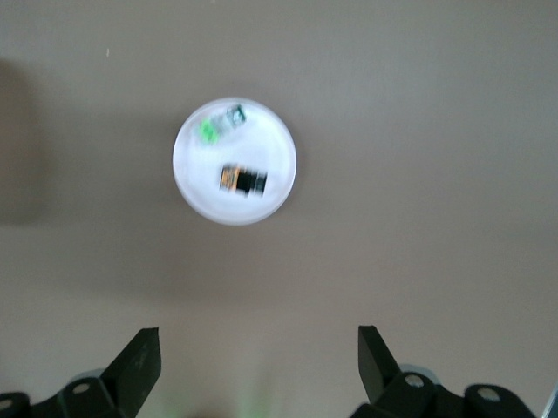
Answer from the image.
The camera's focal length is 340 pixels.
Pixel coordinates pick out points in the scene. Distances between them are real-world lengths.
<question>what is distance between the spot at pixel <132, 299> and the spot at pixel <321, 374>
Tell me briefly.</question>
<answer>Roughly 37.7 cm.</answer>
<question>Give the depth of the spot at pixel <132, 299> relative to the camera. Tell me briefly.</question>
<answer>Around 59.4 cm.</answer>
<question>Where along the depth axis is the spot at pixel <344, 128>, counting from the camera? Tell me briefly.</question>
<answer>Depth: 50.3 cm.</answer>
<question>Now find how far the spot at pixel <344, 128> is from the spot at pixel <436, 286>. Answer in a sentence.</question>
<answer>It comes to 31.8 cm.</answer>
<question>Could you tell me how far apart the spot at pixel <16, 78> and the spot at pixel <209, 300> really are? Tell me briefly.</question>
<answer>Roughly 44.8 cm.</answer>
